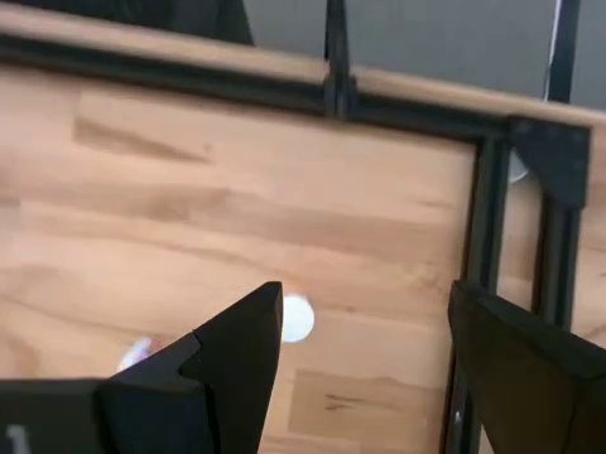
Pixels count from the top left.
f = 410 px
What distance separates the white-capped bottle near 297,319 from the camera?
about 11.4 inches
So how far away from us is point 68,368 in this picture?
about 11.5 inches
how far is it the white-capped bottle near 297,319 to point 253,405
about 8.3 inches
